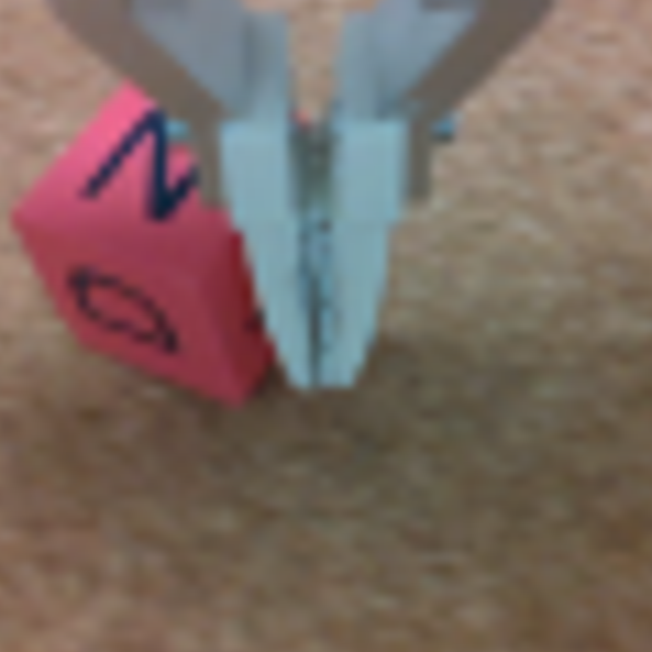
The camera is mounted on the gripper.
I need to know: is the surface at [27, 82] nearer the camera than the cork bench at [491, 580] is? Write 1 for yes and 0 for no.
0
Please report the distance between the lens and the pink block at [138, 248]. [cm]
16.6
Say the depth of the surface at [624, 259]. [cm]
20.4
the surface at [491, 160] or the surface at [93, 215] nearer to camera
surface at [93, 215]
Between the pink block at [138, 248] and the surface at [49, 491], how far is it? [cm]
4.7
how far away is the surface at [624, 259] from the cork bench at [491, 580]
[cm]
6.5
